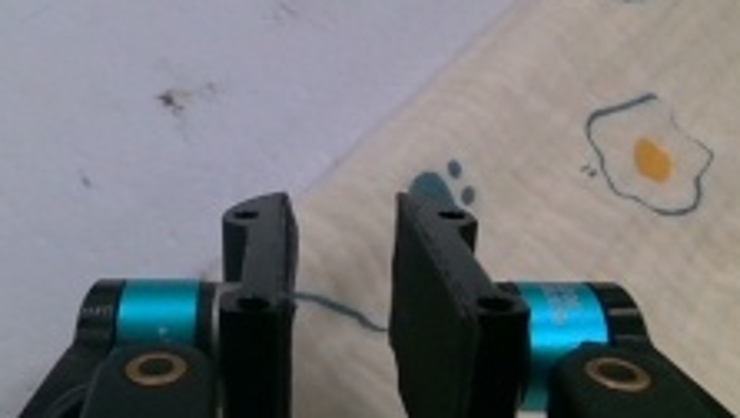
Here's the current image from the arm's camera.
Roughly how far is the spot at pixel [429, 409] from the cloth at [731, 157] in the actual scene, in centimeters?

13.0 centimeters

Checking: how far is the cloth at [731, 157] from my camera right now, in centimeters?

18.3 centimeters

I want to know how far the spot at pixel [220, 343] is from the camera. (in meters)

0.072 meters

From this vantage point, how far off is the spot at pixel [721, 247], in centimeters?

16.2 centimeters

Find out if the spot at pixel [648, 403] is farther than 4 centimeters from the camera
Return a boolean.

true

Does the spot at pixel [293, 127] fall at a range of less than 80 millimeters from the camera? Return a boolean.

false

